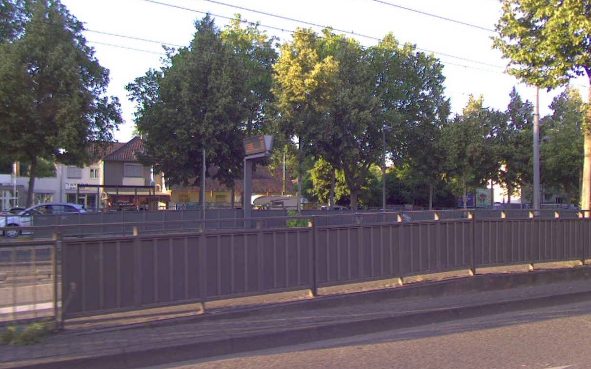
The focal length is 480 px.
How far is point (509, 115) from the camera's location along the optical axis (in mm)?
44842

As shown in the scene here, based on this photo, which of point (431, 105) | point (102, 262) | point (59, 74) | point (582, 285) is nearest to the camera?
point (102, 262)

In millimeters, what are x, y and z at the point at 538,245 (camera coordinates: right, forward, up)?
(4116, 8265, -1005)

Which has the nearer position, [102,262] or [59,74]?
[102,262]

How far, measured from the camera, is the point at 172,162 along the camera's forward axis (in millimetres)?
30724

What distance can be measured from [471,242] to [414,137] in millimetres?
34217

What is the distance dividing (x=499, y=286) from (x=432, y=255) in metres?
1.13

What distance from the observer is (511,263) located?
7.85 meters

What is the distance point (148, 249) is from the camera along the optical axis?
4.90 metres

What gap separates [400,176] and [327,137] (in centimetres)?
3350

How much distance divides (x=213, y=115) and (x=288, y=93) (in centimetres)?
1140

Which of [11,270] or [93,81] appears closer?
[11,270]

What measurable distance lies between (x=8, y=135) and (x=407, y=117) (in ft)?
108

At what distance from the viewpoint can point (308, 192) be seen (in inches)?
2513

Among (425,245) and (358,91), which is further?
(358,91)

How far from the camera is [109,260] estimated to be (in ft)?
15.5

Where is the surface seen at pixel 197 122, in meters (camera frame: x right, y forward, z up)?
(-5.81, 28.37, 3.56)

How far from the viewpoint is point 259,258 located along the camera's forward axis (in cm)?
553

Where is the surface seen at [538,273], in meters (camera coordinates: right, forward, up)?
(3.94, 7.92, -1.40)

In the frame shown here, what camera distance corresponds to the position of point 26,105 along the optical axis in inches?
1036

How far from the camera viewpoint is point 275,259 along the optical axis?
5.62 meters

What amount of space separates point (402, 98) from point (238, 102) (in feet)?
53.8

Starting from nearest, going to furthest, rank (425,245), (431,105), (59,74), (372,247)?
(372,247) < (425,245) < (59,74) < (431,105)
